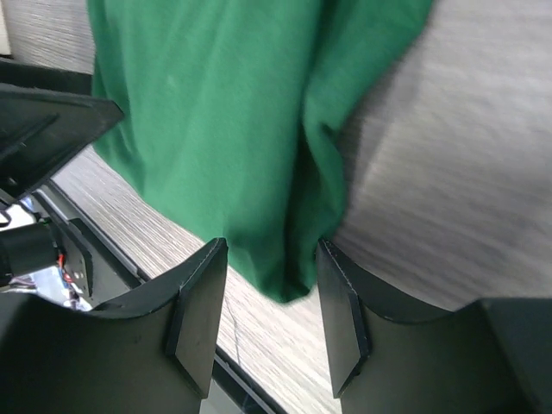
- What about the green cloth at pixel (216,112), within 10 centimetres of the jaw tips?
- Yes.
